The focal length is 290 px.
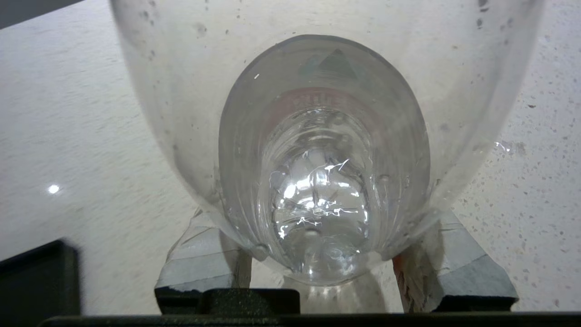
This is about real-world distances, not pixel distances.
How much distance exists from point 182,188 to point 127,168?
0.190 ft

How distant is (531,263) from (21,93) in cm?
49.5

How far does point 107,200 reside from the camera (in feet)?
0.826

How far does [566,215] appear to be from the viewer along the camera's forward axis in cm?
21.1

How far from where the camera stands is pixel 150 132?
275 millimetres

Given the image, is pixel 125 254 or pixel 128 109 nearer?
pixel 125 254

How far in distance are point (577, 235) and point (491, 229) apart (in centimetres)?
5.8

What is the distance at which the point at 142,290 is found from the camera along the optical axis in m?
0.220

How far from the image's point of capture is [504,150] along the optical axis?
23.4cm

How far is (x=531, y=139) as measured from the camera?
0.235 metres

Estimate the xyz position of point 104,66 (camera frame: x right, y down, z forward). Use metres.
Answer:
(-0.203, -0.107, 0.313)

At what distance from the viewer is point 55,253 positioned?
0.233m

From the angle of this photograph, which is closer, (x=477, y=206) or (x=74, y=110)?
(x=477, y=206)

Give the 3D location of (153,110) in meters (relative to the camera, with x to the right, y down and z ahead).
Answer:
(-0.131, -0.053, 0.277)

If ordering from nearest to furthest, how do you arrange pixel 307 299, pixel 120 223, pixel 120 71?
1. pixel 307 299
2. pixel 120 223
3. pixel 120 71

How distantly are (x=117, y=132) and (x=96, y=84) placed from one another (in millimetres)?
71

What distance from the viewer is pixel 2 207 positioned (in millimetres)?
260
